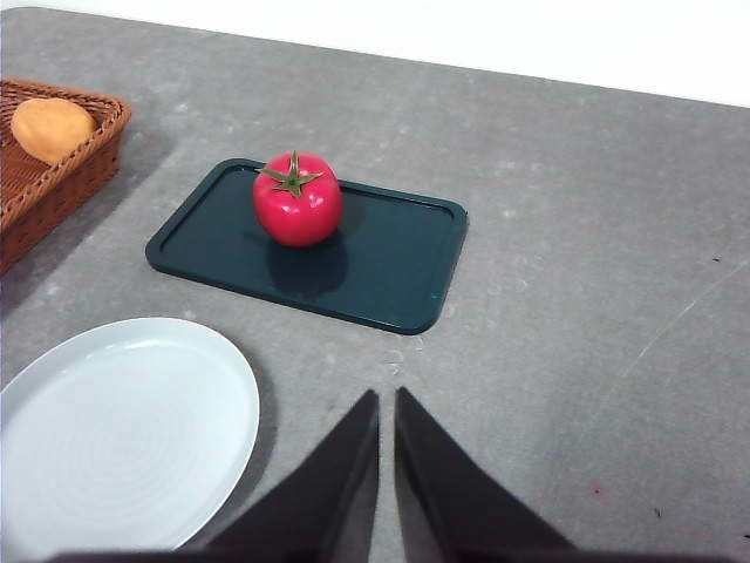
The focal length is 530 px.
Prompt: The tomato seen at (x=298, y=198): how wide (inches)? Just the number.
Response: 2.9

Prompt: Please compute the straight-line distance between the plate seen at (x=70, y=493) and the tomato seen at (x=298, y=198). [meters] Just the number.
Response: 0.257

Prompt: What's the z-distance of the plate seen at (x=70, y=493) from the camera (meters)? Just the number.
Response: 0.331

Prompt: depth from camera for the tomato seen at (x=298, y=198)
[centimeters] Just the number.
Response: 43.4

